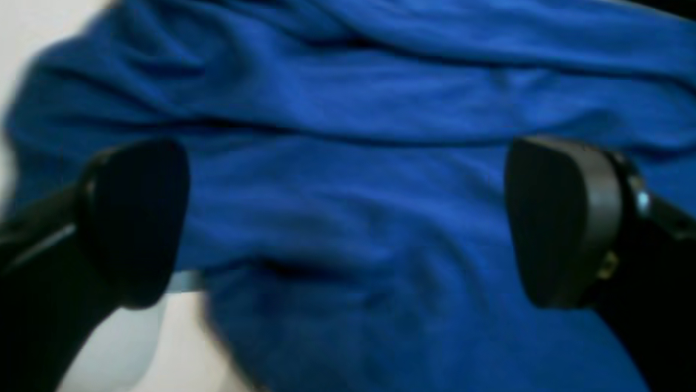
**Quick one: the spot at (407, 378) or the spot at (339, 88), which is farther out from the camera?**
the spot at (339, 88)

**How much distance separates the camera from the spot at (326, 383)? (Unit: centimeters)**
15.8 centimeters

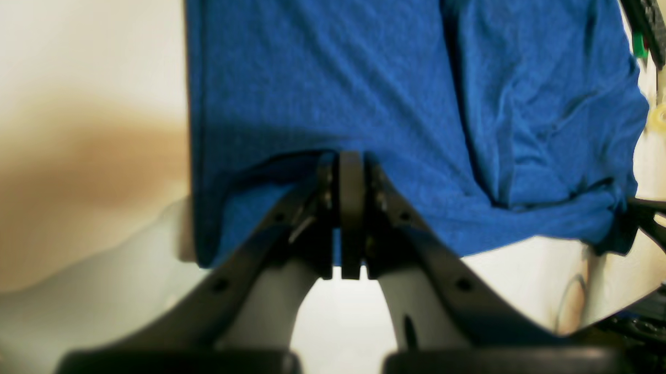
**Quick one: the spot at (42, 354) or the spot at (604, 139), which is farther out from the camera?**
the spot at (604, 139)

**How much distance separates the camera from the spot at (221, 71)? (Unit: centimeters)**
14.9 centimeters

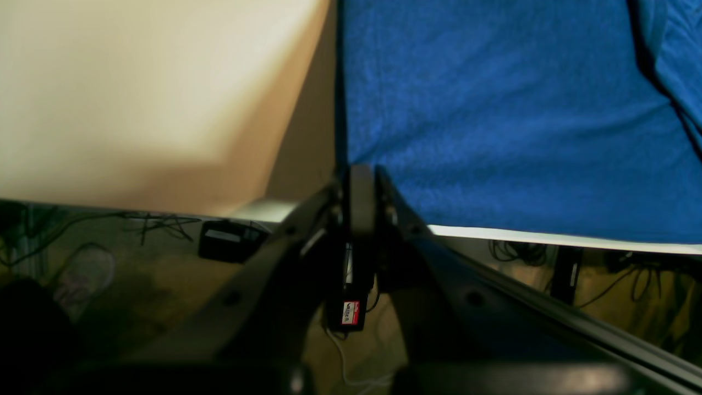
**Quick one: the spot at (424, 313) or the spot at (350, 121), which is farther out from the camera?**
the spot at (350, 121)

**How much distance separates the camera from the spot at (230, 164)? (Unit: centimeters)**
15.8 centimeters

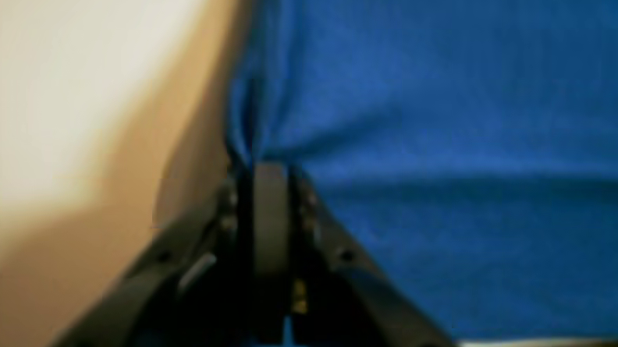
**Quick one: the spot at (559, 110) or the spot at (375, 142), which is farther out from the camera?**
the spot at (559, 110)

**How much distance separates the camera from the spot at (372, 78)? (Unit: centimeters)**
17.8 centimeters

